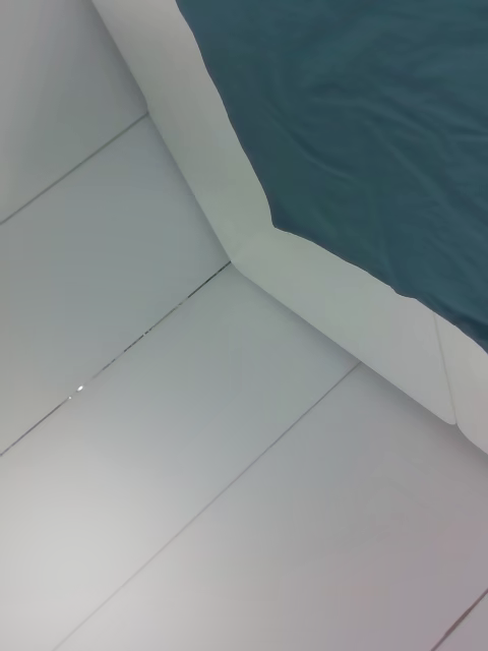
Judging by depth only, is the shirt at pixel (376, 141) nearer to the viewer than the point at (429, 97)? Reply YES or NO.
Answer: NO
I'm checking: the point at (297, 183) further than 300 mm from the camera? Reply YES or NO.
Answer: YES
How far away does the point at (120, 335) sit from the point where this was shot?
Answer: 1217 mm
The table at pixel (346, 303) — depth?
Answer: 925 mm
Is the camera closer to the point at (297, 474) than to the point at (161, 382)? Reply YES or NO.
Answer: YES
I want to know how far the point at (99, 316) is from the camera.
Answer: 1158 mm
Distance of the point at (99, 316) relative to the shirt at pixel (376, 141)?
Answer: 738 mm
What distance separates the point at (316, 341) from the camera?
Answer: 1162 mm
